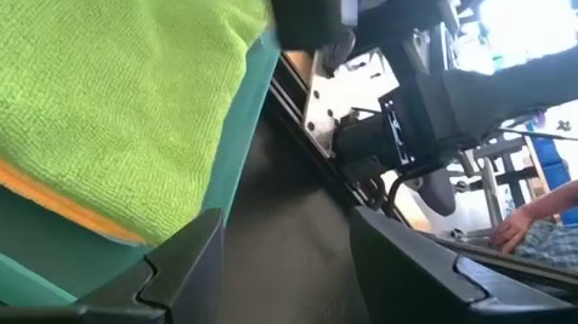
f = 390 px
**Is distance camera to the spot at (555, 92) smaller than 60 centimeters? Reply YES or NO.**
YES.

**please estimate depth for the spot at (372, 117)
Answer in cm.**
43.0 centimeters.

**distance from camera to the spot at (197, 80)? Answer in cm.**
23.5 centimeters.

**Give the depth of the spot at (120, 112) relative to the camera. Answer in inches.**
7.1 inches.

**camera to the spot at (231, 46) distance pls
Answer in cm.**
26.1 centimeters.

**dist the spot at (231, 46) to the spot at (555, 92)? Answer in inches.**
10.9 inches.

